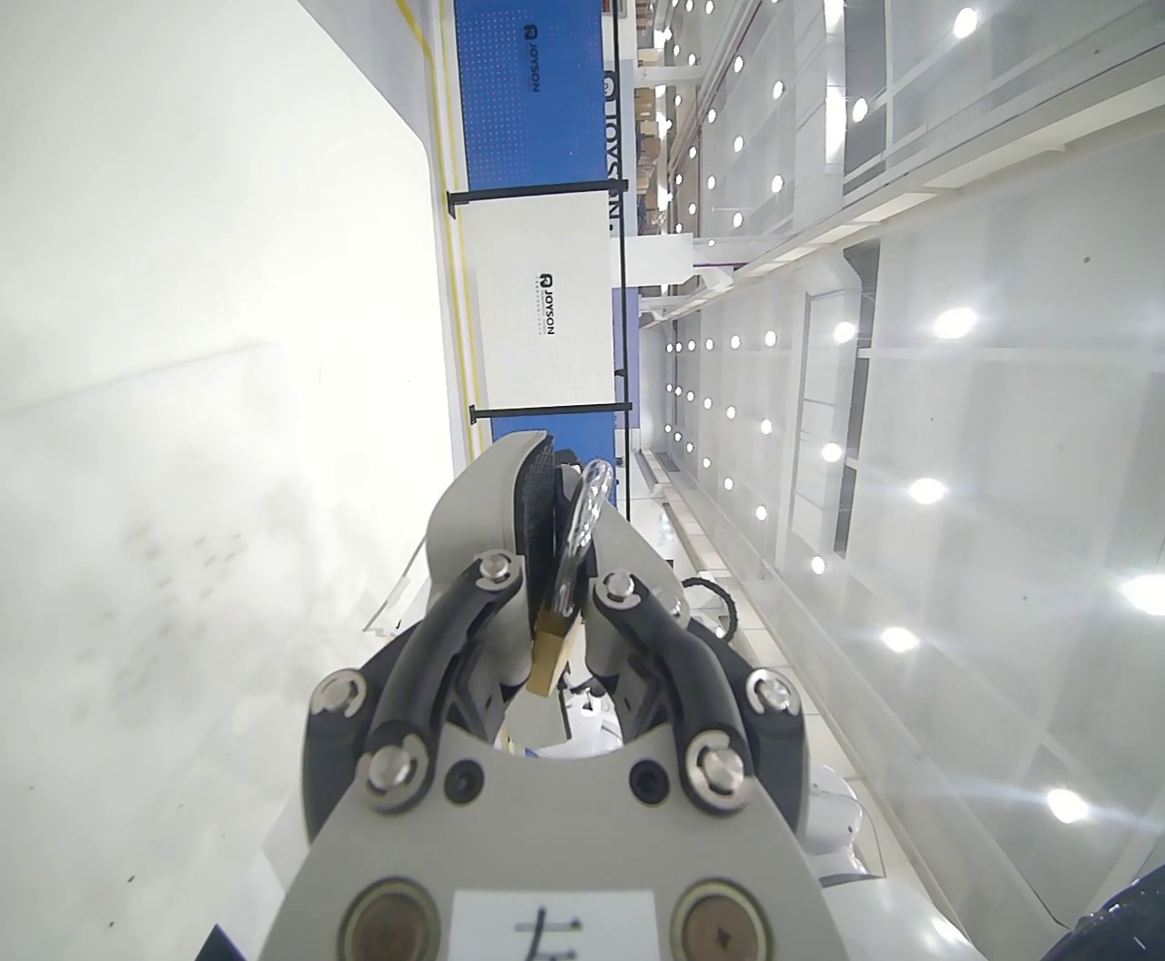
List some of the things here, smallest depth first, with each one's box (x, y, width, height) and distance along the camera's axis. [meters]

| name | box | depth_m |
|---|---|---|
| blue banner panel | [455, 0, 153, 190] | 2.303 |
| white banner panel | [458, 192, 157, 217] | 2.661 |
| ceiling light | [934, 308, 44, 31] | 3.757 |
| ceiling light | [908, 478, 39, 27] | 4.137 |
| ceiling light | [881, 626, 38, 27] | 4.440 |

